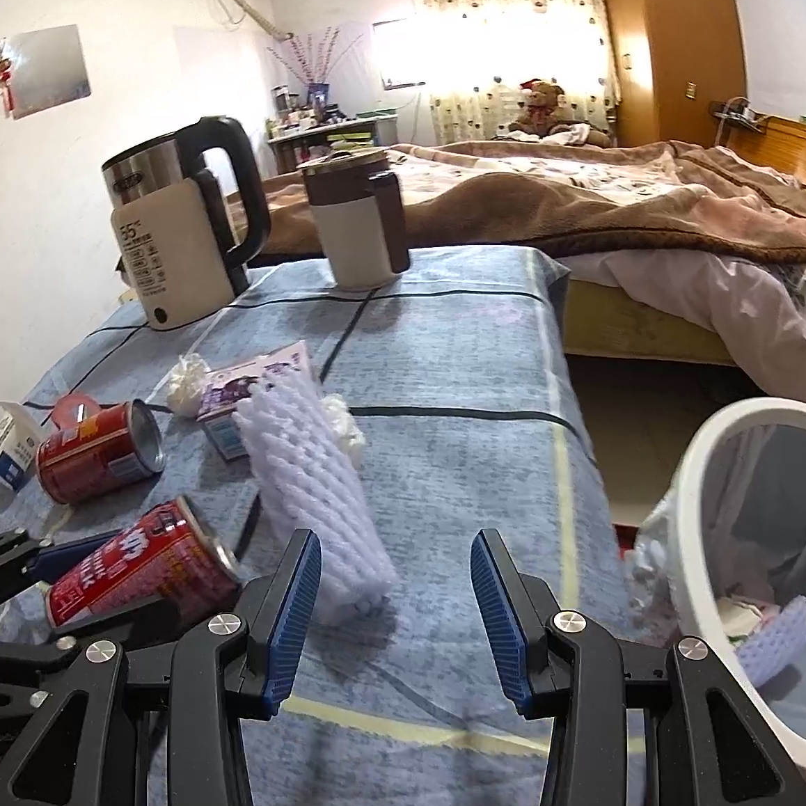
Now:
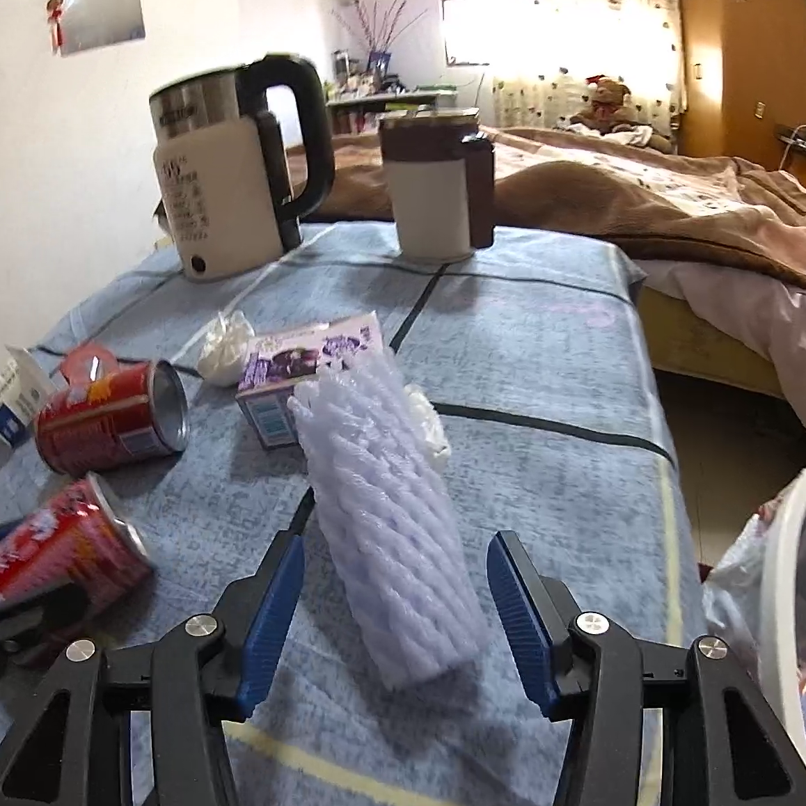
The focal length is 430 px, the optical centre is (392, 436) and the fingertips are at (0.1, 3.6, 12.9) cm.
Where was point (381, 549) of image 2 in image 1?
[302, 510]
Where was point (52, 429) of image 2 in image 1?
[51, 465]
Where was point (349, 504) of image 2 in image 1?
[279, 481]
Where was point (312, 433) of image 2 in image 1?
[251, 436]
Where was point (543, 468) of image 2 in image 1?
[448, 447]
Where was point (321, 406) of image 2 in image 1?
[255, 415]
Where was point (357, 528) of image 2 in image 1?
[285, 499]
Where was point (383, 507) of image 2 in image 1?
[301, 479]
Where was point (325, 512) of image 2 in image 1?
[265, 493]
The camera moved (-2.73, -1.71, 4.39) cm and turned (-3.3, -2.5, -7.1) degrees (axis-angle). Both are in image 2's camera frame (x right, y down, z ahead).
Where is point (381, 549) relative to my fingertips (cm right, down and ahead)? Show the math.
Match in image 1: (302, 510)
Lens distortion: small
With the camera's turn undone = (302, 510) rotated by (3.3, 2.5, 7.1) degrees = (315, 474)
Shift in y = 474 - 549 = -75 px
Pixels from centre = 474 - 436 = 38 px
Depth = (focal length * move down - pixels from centre * move ahead) / shift = (430 * (-1.71) - 38 * 4.39) / (-75) = (-735.3 - 166.82) / (-75) = -902.12 / (-75) = 12.0 cm
Right of the camera = (x - centre x) * depth / focal length = (381 - 392) * 12.0 / 430 = -0.3 cm
Down from the camera = (y - centre y) * depth / focal length = (549 - 436) * 12.0 / 430 = 3.2 cm
Offset = (right, down, depth) - fingertips = (-0.3, 3.2, 12.0) - (0.1, 3.6, 12.9) = (-0.4, -0.4, -0.9) cm
Between the fingers? yes
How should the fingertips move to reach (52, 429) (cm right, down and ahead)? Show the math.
Match in image 1: (51, 465)
Lens distortion: too large to triangulate
Depth ~ 17.5 cm
Right of the camera ~ -18.1 cm
Down from the camera ~ -0.4 cm
Offset = (right, down, depth) - fingertips = (-18.1, -0.4, 17.5) - (0.1, 3.6, 12.9) = (-18.2, -4.0, 4.6) cm
Between the fingers? no
